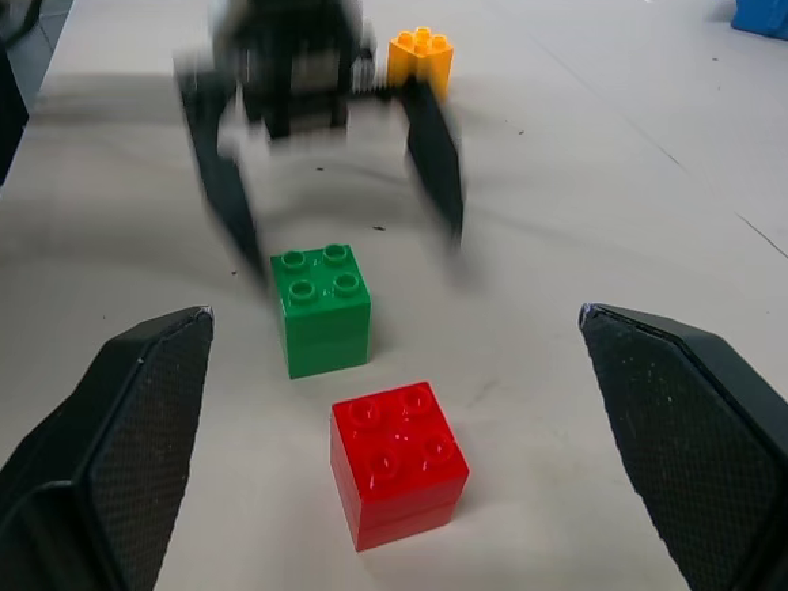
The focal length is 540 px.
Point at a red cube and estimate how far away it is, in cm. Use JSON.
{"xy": [398, 462], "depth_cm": 13.8}
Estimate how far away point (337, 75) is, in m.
0.209
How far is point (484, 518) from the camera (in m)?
0.162
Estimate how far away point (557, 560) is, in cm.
15.1
